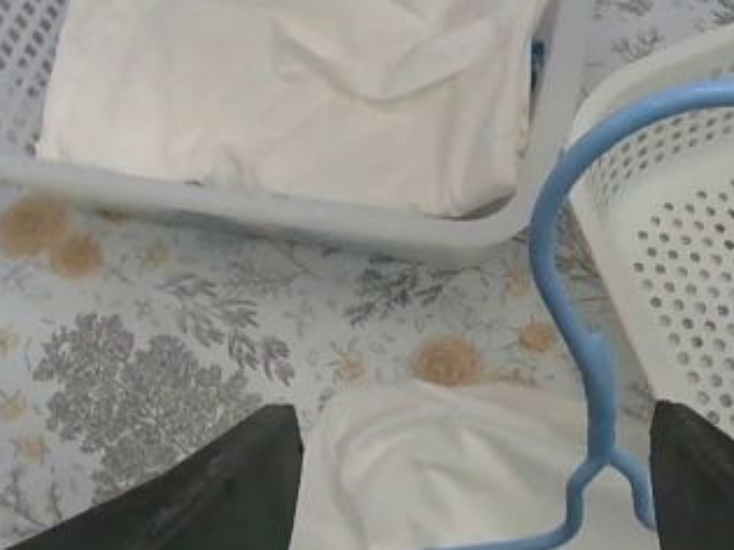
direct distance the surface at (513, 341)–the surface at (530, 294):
30 mm
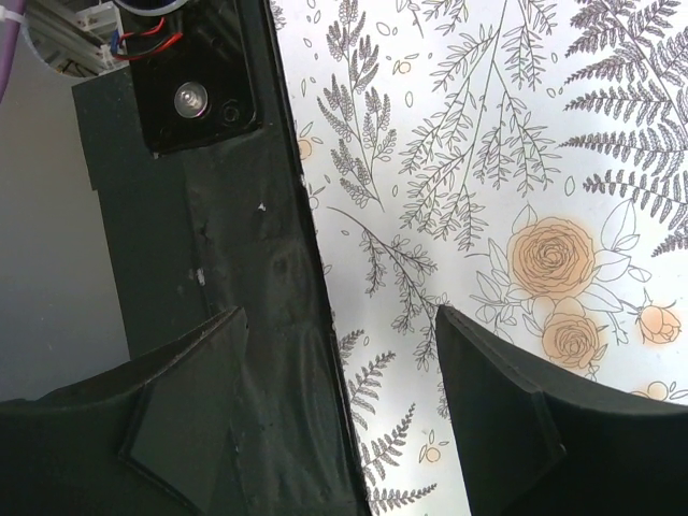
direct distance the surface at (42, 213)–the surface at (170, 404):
237 mm
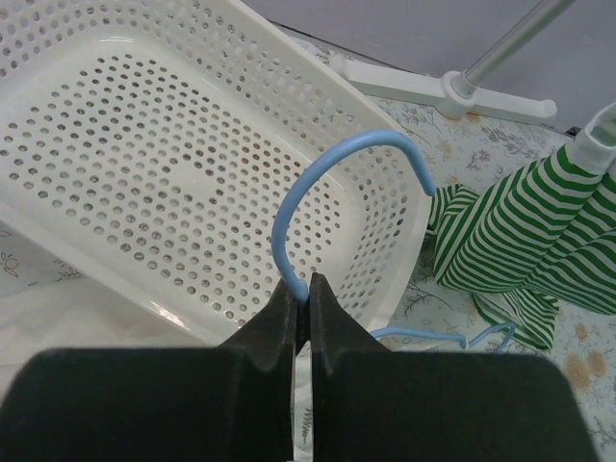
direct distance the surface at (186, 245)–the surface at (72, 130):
132 mm
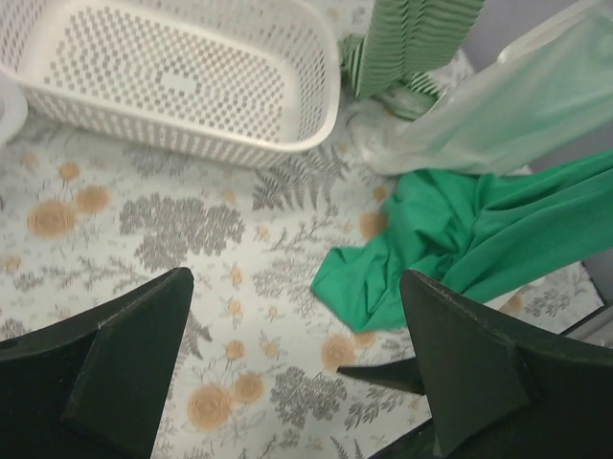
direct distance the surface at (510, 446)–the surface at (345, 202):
428 mm
